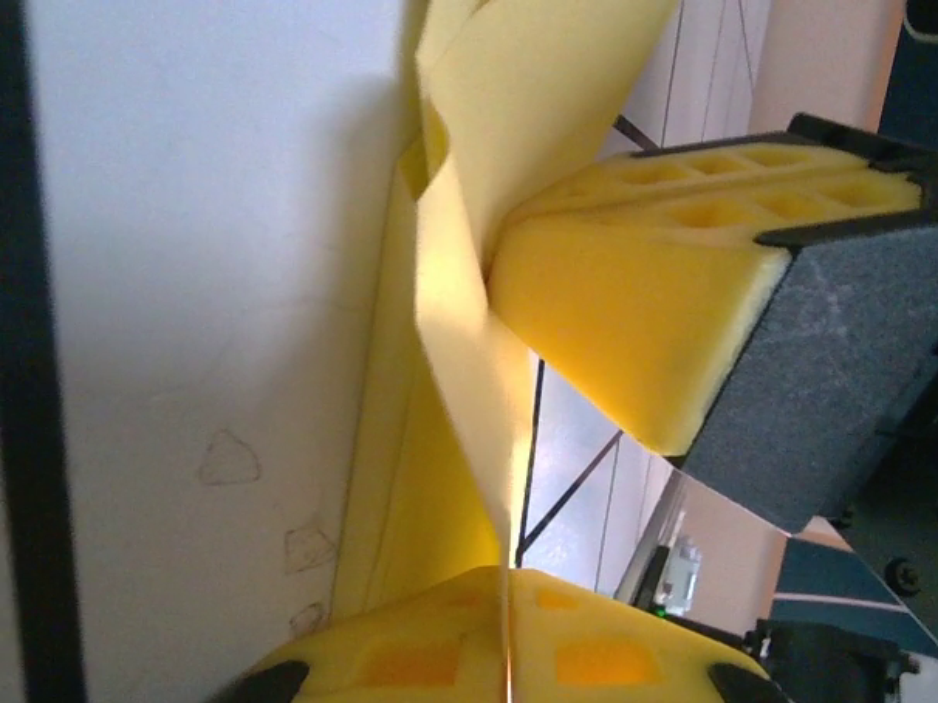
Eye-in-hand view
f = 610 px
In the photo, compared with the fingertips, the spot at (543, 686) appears lower.
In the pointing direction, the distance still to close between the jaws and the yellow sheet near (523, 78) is 25 millimetres.
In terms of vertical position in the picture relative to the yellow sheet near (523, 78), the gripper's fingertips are further down.
